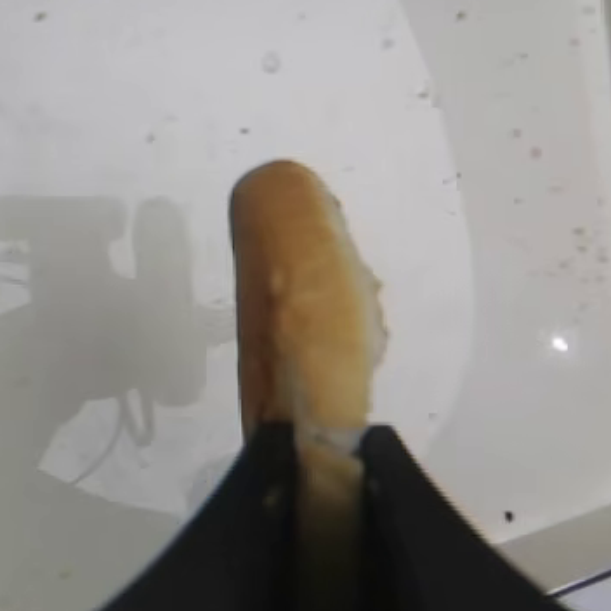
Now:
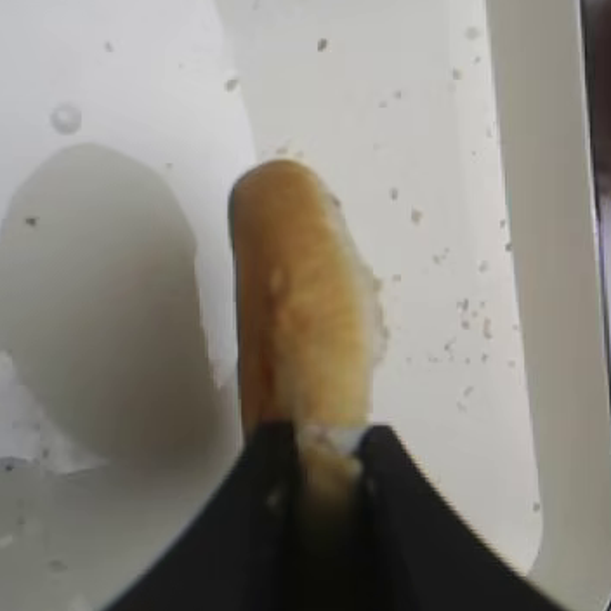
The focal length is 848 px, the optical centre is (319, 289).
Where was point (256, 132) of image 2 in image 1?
[405, 77]
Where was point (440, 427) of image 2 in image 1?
[558, 333]
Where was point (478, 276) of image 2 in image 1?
[594, 209]
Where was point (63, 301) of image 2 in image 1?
hidden
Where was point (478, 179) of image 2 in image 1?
[594, 127]
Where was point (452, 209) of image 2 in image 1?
[570, 149]
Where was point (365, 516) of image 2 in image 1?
on the gripper
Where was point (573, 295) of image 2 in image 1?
out of view
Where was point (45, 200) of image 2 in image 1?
[254, 114]
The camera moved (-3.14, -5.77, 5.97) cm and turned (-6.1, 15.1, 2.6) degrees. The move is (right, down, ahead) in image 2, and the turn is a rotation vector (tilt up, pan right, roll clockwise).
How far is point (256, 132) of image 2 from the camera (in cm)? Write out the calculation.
In image 1: (405, 77)
Lens distortion: small
Corrected for the turn = (405, 77) rotated by (6.1, -15.1, -2.6) degrees = (167, -24)
Shift in y = -24 - 132 = -156 px
Pixels from centre = -24 - 289 = -313 px
Depth = (focal length × move down - pixels from centre × move ahead) / shift = (848 × (-5.77) - (-313) × 5.97) / (-156) = (-4892.96 - (-1868.61)) / (-156) = -3024.35 / (-156) = 19.4 cm
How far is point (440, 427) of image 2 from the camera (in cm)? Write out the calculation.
In image 1: (558, 333)
Lens distortion: small
Corrected for the turn = (558, 333) rotated by (6.1, -15.1, -2.6) degrees = (328, 237)
Shift in y = 237 - 427 = -190 px
Pixels from centre = 237 - 289 = -52 px
Depth = (focal length × move down - pixels from centre × move ahead) / shift = (848 × (-5.77) - (-52) × 5.97) / (-190) = (-4892.96 - (-310.44)) / (-190) = -4582.52 / (-190) = 24.1 cm
